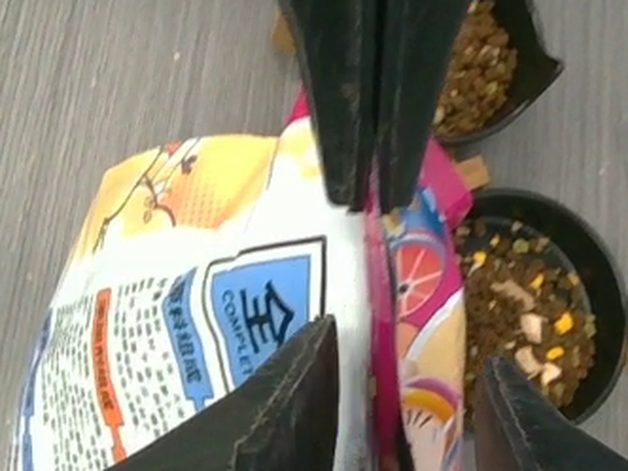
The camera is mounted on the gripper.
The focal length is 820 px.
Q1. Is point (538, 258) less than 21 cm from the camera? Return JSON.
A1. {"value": false}

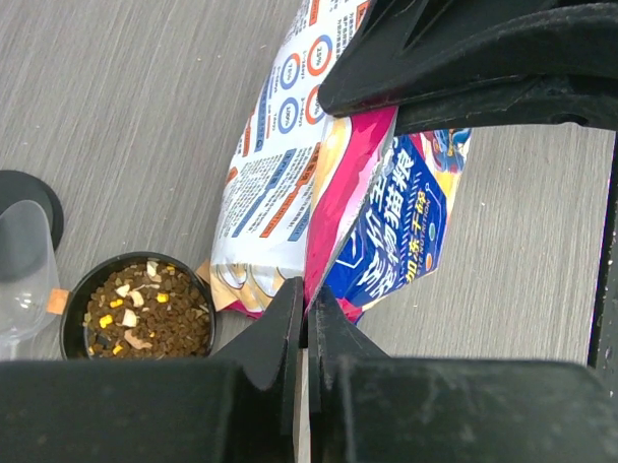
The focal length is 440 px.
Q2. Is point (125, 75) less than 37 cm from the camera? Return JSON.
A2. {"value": false}

